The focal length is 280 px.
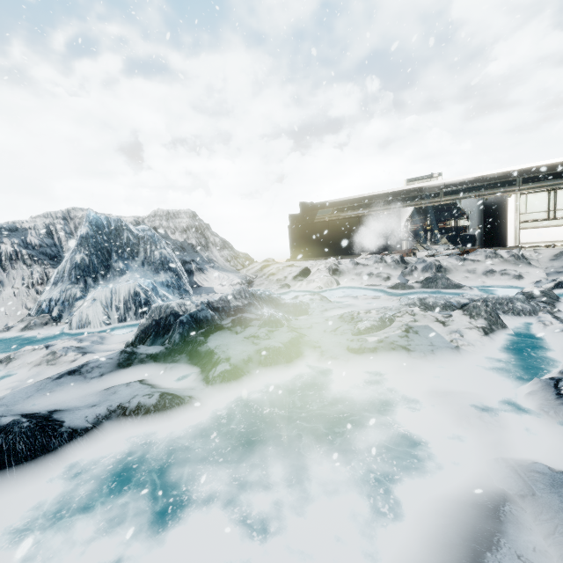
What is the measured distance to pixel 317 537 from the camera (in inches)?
98.3

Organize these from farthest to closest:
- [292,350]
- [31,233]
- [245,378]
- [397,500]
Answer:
[31,233] → [292,350] → [245,378] → [397,500]

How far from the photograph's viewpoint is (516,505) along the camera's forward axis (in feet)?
7.82

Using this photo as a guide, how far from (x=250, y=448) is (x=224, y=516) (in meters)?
0.96

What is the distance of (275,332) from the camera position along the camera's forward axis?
644cm

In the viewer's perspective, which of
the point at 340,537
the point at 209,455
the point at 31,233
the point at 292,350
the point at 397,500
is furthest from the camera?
the point at 31,233

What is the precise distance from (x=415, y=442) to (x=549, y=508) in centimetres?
130

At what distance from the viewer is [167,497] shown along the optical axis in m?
3.08

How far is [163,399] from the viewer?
4301mm

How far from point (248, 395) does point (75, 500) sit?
2437 mm

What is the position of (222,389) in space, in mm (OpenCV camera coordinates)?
(-1011, 1835, 4793)

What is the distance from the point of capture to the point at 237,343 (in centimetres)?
615

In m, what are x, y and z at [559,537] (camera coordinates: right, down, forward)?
(2.09, 1.92, 2.12)

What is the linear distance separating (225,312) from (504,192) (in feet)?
53.6

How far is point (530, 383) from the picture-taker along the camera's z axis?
13.7 ft

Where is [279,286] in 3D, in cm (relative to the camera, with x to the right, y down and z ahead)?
(-11, 25, 1472)

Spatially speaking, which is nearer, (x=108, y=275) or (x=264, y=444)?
(x=264, y=444)

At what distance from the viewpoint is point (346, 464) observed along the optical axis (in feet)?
10.8

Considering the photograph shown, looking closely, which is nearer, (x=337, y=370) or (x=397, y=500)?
(x=397, y=500)

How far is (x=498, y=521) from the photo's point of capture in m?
2.24

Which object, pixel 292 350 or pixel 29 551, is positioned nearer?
pixel 29 551

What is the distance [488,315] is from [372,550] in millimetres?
5855

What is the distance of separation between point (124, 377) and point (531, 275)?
46.9 ft
